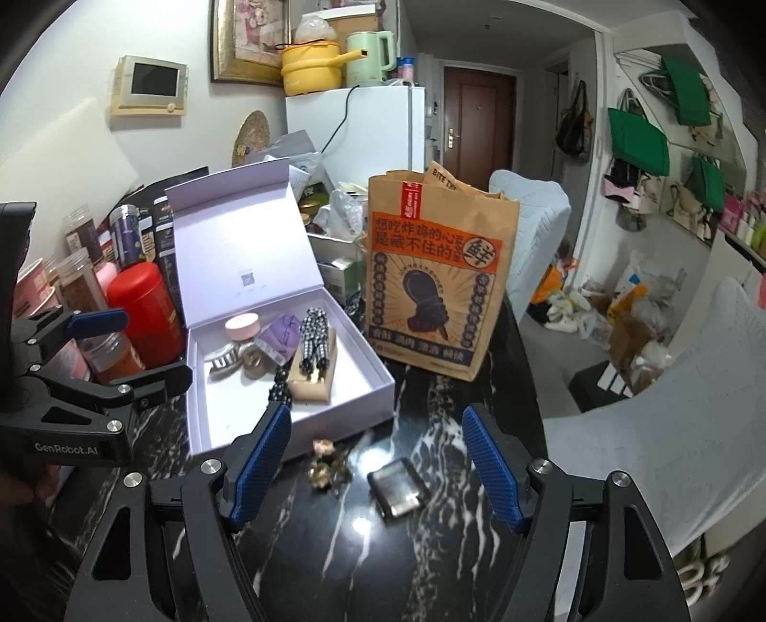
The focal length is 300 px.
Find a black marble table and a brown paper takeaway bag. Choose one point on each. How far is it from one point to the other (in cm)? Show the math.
Black marble table: at (432, 549), depth ≈ 20.7 cm
Brown paper takeaway bag: at (439, 278), depth ≈ 31.1 cm
Difference in the image plane ≈ 25.4 cm
Depth difference = 31.1 - 20.7 = 10.4 cm
Distance = sqrt(difference in the image plane^2 + depth difference^2) = sqrt(25.4^2 + 10.4^2) = 27.4 cm
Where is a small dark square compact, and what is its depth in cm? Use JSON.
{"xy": [397, 487], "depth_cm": 23.1}
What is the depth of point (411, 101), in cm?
78.4
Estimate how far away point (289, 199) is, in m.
0.468
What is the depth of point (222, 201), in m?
0.431
